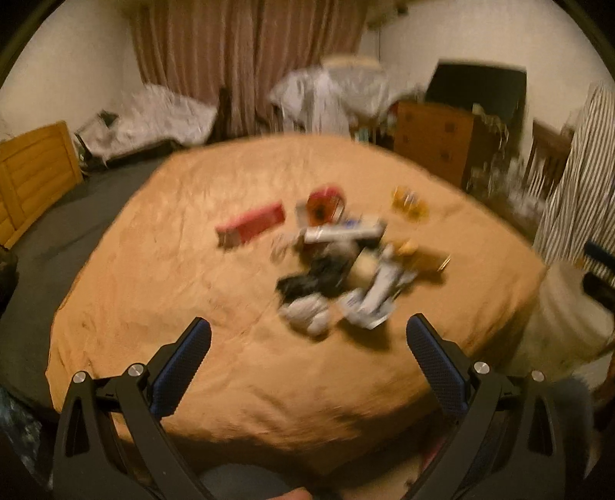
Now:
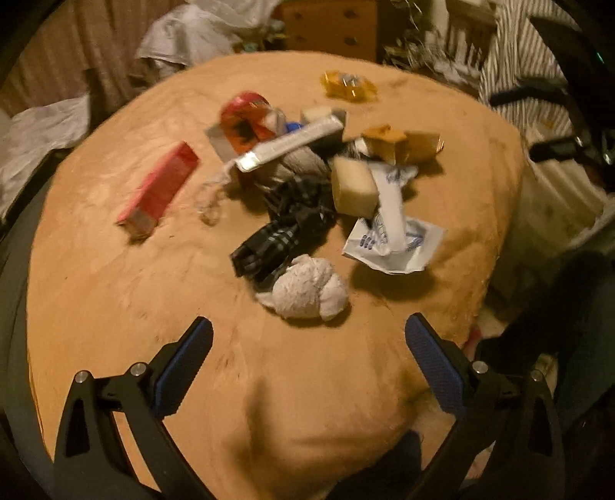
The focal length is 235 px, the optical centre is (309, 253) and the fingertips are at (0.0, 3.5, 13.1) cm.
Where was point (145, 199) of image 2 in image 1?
[242, 226]
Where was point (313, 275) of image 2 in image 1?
[312, 306]
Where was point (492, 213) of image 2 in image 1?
[469, 323]
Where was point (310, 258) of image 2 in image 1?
[317, 298]
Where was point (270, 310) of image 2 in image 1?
[283, 316]
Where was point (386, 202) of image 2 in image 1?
[377, 285]
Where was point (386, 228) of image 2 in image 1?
[367, 298]
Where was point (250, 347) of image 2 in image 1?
[261, 329]
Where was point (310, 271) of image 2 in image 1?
[312, 303]
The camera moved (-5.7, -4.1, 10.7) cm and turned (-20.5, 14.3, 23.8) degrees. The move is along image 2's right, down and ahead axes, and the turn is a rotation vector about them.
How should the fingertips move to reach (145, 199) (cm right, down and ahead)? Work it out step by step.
In image 1: (242, 226)
Lens distortion: too large to triangulate
Depth by eye ≈ 20.5 cm
Right of the camera ≈ -17.8 cm
Down from the camera ≈ -5.8 cm
Offset = (right, down, depth) − fingertips = (-17.8, -5.8, 20.5) − (0.0, 3.5, 13.1) = (-17.8, -9.3, 7.4) cm
If I closed now, would that point be between the fingertips? no
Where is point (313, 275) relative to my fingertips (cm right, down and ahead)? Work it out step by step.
In image 1: (312, 306)
Lens distortion: small
Corrected for the turn = (312, 306) rotated by (20.5, -14.3, -23.8) degrees = (258, 230)
Shift in x = 258 − 313 = -55 px
Pixels from centre = 258 − 309 = -51 px
Depth = (focal length × move right − pixels from centre × move ahead) / shift = (235 × (-5.7) − (-51) × 10.7) / (-55) = (-1339.5 − (-545.7)) / (-55) = -793.8 / (-55) = 14.4 cm
Right of the camera = (x − centre x) × depth / focal length = (313 − 309) × 14.4 / 235 = 0.2 cm
Down from the camera = (y − centre y) × depth / focal length = (275 − 253) × 14.4 / 235 = 1.3 cm
Offset = (right, down, depth) − fingertips = (0.2, 1.3, 14.4) − (0.0, 3.5, 13.1) = (0.2, -2.2, 1.3) cm
If I closed now, would that point be between the fingertips? no
